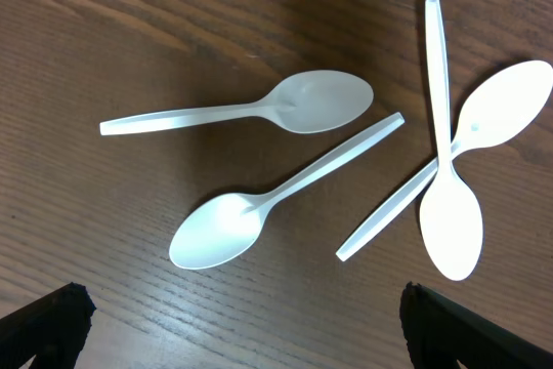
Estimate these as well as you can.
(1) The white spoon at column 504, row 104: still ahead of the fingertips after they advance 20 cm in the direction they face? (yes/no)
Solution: no
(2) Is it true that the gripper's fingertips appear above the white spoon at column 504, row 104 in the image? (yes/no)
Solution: no
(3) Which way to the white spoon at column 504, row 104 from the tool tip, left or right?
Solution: right
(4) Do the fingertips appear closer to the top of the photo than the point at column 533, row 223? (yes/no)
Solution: no
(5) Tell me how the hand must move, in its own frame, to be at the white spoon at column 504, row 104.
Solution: right 16.2 cm, then up 2.8 cm, then forward 13.3 cm
